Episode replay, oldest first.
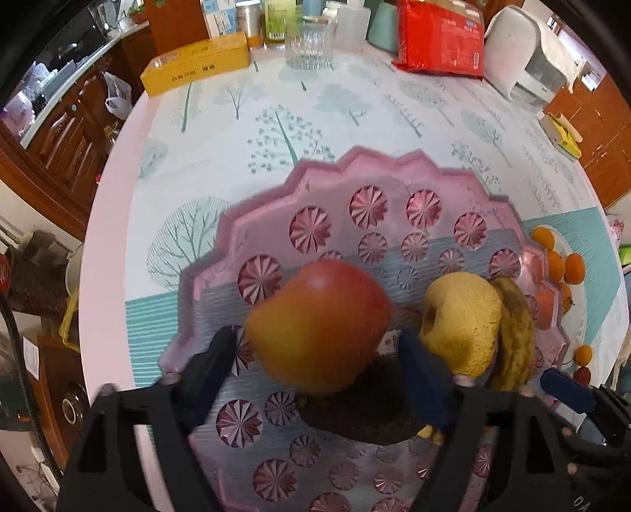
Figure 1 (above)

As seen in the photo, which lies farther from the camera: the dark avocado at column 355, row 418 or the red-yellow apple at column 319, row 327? the dark avocado
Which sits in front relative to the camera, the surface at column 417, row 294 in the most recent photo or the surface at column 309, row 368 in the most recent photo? the surface at column 309, row 368 in the most recent photo
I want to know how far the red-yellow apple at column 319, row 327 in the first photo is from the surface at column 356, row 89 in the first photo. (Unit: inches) 13.3 in
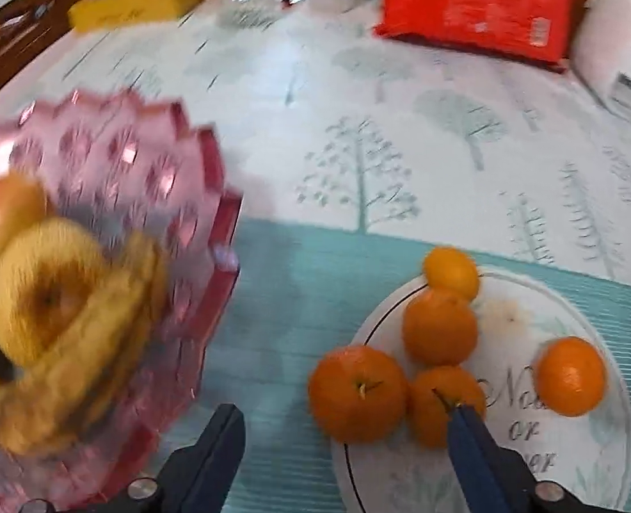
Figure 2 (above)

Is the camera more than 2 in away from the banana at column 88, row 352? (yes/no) yes
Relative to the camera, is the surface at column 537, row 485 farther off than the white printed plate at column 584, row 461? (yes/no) no
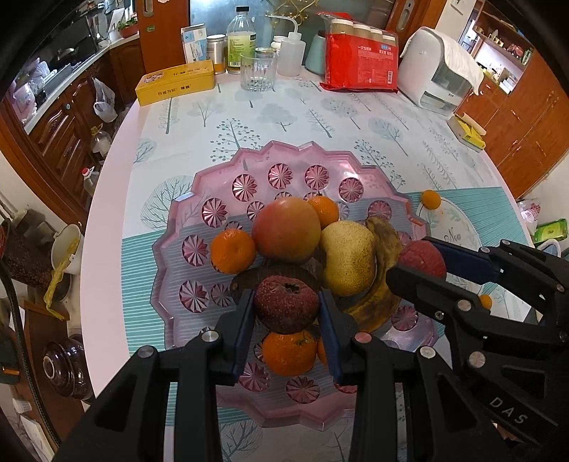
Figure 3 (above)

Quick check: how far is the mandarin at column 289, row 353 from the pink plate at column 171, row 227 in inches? 5.6 in
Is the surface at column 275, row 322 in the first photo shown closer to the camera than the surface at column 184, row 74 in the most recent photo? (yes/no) yes
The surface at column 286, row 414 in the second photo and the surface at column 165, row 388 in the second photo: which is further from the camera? the surface at column 286, row 414 in the second photo
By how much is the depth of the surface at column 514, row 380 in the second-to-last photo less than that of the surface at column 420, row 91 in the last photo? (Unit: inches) 10.4 in
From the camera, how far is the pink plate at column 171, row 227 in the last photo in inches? 6.9 in
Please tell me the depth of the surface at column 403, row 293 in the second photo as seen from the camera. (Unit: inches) 8.8 in
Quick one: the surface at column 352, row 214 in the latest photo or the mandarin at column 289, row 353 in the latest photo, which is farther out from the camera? the surface at column 352, row 214 in the latest photo
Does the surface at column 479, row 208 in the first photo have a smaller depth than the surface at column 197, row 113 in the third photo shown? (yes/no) yes
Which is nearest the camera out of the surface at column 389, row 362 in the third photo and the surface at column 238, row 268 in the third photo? the surface at column 389, row 362 in the third photo
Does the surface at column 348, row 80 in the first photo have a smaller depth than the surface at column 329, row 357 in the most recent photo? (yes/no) no
